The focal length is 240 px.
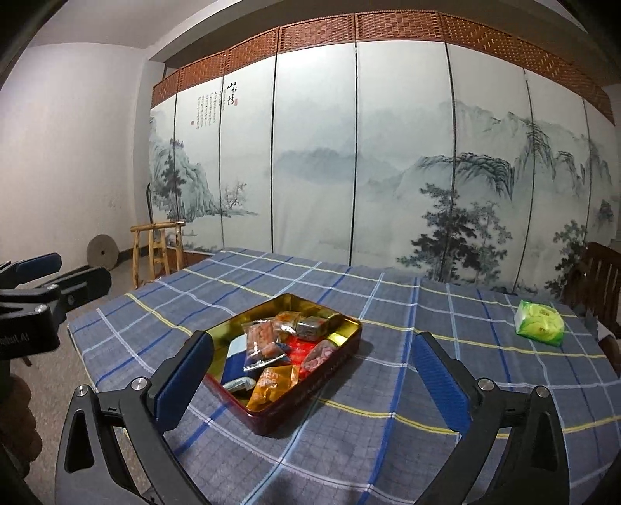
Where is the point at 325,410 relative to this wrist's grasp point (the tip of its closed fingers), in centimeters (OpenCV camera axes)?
(1.7, 15.3, 13.7)

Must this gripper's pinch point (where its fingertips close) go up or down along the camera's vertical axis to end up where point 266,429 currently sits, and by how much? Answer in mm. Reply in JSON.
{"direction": "down", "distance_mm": 153}

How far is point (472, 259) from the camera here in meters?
1.012

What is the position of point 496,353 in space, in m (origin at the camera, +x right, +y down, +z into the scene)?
(0.358, 0.174, 0.333)

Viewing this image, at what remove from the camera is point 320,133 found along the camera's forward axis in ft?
3.745

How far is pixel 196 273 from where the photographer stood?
2.236 ft

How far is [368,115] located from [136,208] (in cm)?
305.8

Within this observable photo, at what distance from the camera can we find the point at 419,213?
3.475ft

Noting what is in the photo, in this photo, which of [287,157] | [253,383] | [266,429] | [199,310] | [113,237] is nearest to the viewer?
[266,429]

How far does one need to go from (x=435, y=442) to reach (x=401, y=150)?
1.141 m

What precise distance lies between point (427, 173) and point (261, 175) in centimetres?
95.3

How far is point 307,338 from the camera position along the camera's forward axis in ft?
1.251

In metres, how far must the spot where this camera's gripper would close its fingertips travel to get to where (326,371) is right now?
0.206

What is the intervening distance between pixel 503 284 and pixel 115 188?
3883 millimetres

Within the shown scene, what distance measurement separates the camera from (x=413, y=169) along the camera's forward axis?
3.300 ft

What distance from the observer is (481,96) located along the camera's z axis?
724 mm

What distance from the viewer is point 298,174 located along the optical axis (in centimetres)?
126.8

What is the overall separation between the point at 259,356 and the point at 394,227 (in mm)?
1021

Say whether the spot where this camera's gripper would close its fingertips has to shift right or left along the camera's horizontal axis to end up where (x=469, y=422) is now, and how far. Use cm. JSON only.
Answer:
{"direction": "right", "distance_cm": 5.1}

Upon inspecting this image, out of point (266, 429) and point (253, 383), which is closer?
point (266, 429)

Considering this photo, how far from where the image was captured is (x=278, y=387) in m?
0.270

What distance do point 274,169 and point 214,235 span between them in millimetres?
747

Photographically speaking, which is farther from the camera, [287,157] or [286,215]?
[286,215]

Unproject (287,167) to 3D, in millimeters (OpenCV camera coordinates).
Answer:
(-135, -545, 1280)

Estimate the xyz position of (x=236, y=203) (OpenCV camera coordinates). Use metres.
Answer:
(-0.514, -0.405, 1.542)

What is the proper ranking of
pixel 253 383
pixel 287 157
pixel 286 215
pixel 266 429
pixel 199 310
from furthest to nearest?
pixel 286 215 → pixel 287 157 → pixel 199 310 → pixel 253 383 → pixel 266 429
